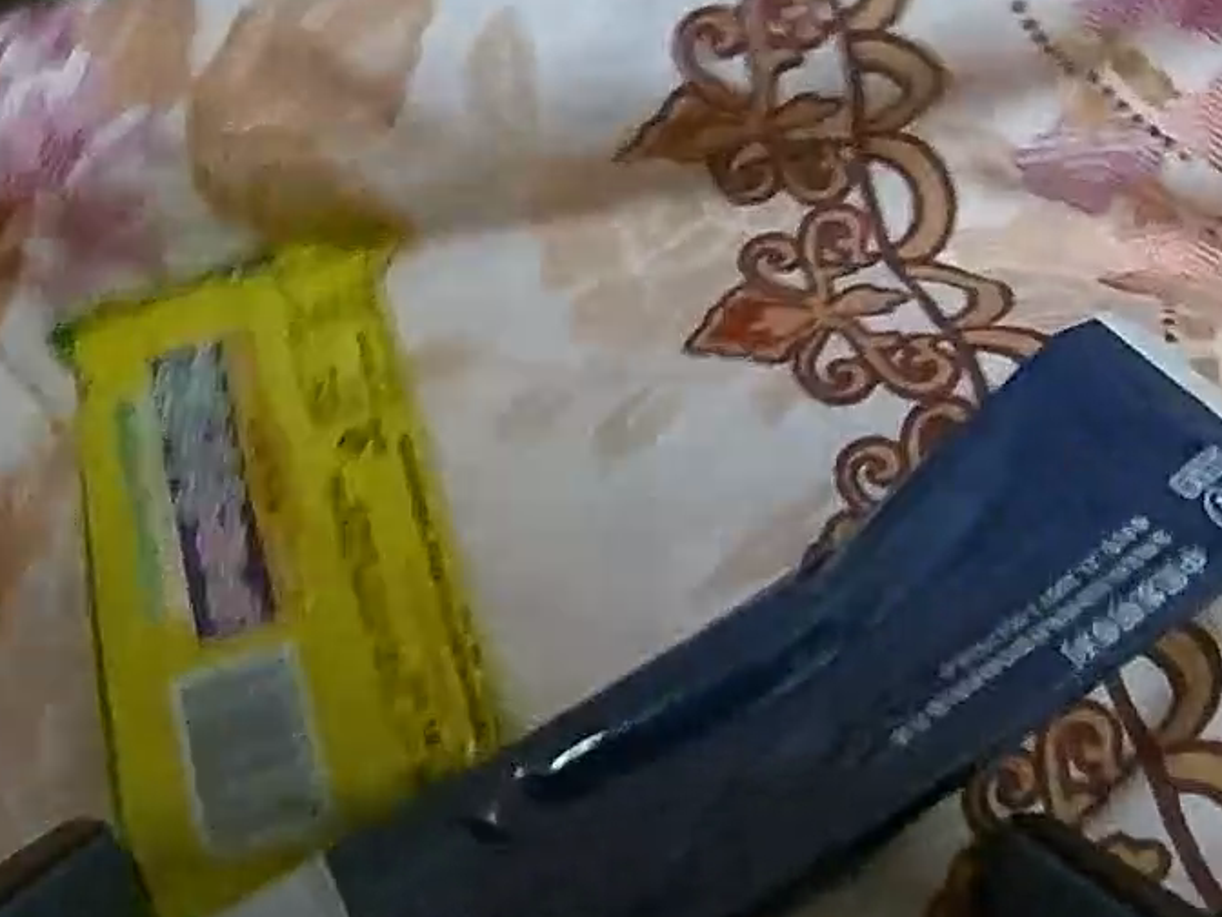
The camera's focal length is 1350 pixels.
Coming at the blue packet seen at (833,652) from the same side as the yellow bar: is that the right or left in the camera image?
A: right B: left
B
For the yellow bar to come early in a sideways sweep across the picture, which side should the sweep start on, left or right?
A: right B: left
B
